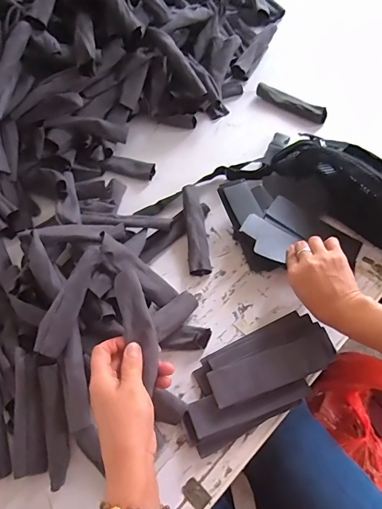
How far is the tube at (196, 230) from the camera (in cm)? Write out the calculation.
Endpoints: (192, 186), (197, 275)
Physical span ≈ 14.3 cm
Span in the image = √((197 - 192)² + (275 - 186)²) = 89 px
Focal length ≈ 390 px
Depth = focal length × physical span / span in the image = 390 × 14.3 / 89 = 62.7 cm
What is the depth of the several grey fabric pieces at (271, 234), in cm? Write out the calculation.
Endpoints: (295, 205), (254, 252)
Physical span ≈ 9.6 cm
Span in the image = √((295 - 254)² + (252 - 205)²) = 62 px
Depth = focal length × physical span / span in the image = 390 × 9.6 / 62 = 60.4 cm
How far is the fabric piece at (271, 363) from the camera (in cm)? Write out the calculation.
Endpoints: (212, 392), (332, 345)
Physical span ≈ 16.3 cm
Span in the image = √((332 - 212)² + (392 - 345)²) = 129 px
Depth = focal length × physical span / span in the image = 390 × 16.3 / 129 = 49.3 cm
